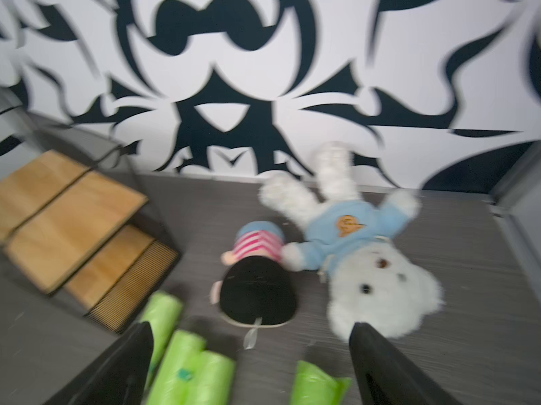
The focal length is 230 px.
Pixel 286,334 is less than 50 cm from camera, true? yes
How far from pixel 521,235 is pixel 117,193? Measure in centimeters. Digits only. 69.1
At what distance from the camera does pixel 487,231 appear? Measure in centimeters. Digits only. 44.4
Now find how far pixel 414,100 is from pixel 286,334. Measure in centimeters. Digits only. 42.1
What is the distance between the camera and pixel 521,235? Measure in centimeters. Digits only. 43.7
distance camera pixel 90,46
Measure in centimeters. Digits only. 43.5
